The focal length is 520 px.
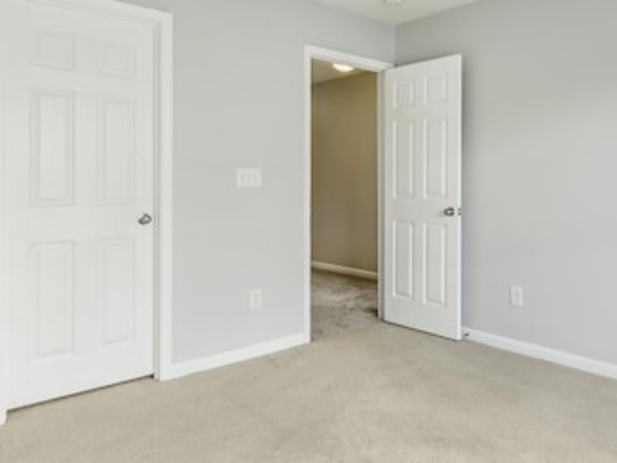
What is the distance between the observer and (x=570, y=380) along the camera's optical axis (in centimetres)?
280

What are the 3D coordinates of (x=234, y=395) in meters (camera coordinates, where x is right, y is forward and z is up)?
(-0.35, 2.93, -0.83)

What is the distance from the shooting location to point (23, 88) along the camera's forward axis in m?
2.75

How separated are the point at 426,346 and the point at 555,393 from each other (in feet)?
3.33

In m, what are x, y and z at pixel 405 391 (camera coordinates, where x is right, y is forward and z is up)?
(0.53, 2.82, -0.84)

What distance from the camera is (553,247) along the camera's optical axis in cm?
304

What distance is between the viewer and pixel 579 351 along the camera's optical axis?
296cm

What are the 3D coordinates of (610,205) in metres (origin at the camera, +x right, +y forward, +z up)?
(1.72, 2.72, 0.14)

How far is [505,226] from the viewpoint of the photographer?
3311 millimetres

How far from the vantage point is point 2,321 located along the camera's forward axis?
2750 mm

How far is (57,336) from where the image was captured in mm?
2992

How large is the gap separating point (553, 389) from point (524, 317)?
2.07ft

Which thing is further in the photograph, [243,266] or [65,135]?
[243,266]

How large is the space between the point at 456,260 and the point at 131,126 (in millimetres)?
2171

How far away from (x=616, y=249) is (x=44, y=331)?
303 centimetres

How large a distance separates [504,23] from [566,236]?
146 cm

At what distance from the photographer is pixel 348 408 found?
2.67 metres

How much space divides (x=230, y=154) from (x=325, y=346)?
1413mm

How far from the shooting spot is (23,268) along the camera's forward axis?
9.39 ft

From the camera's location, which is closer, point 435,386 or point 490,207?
point 435,386
